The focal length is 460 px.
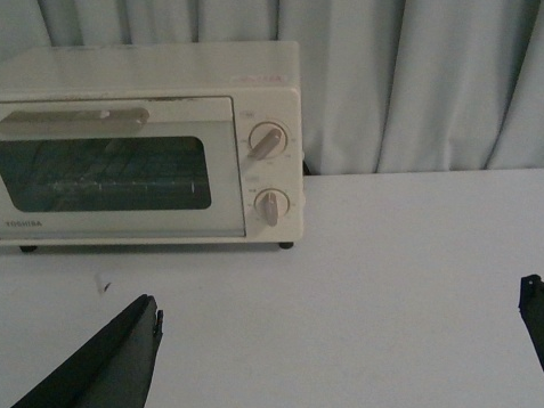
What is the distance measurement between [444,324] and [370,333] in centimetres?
7.1

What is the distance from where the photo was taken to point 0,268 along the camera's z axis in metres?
0.51

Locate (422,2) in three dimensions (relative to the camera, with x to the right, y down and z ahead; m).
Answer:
(0.163, -0.218, 0.480)

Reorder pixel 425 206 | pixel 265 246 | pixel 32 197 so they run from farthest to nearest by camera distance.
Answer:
pixel 425 206 → pixel 265 246 → pixel 32 197

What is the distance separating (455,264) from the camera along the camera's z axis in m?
0.49

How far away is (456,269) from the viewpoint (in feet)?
1.58

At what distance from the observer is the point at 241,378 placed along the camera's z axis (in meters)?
0.38

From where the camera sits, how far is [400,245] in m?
0.52

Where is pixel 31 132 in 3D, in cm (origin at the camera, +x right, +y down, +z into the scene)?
(-20.3, -6.0, 38.6)

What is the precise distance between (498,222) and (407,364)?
10.17 inches

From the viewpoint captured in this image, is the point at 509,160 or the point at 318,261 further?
the point at 509,160

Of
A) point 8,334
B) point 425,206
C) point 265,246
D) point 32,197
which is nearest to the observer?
point 8,334

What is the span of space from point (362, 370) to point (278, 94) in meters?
0.25

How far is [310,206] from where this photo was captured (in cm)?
59.1

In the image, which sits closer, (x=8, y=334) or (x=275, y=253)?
(x=8, y=334)

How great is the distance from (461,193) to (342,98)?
21.2cm

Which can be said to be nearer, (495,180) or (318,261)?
(318,261)

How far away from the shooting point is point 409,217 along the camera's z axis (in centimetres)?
56.3

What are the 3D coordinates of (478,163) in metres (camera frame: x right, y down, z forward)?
(0.286, -0.056, 0.618)

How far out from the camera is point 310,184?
0.64 metres

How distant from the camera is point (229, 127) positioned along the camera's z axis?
1.351ft

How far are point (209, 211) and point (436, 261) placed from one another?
0.25 meters

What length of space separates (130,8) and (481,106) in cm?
43.6
